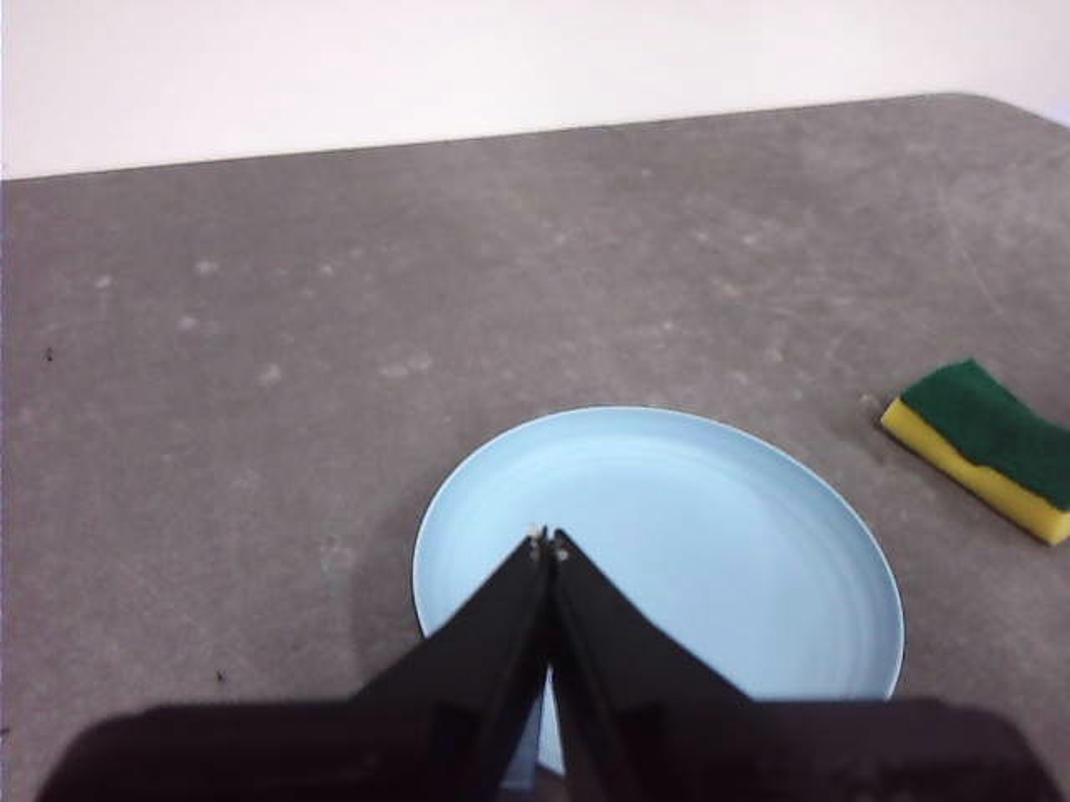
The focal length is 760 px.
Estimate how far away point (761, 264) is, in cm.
59.9
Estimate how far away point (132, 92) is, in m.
0.63
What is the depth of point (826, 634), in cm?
32.8
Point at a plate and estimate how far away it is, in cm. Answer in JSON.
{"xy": [733, 547], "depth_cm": 36.2}
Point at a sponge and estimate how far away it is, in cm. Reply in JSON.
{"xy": [960, 418], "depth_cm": 41.0}
